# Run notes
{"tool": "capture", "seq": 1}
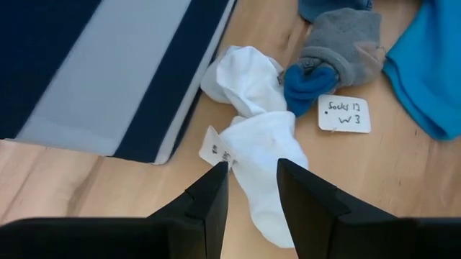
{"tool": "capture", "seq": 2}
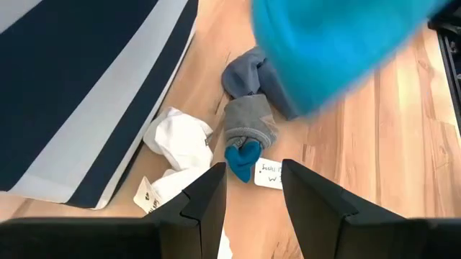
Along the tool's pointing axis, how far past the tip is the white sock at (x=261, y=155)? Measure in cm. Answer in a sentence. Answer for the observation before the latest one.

Measured along the approach axis, the fingertips are short of the white sock at (x=261, y=155) by 8.3 cm.

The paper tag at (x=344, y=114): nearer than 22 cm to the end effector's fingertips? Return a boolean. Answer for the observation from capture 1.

True

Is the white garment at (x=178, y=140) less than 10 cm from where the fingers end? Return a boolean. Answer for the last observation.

False

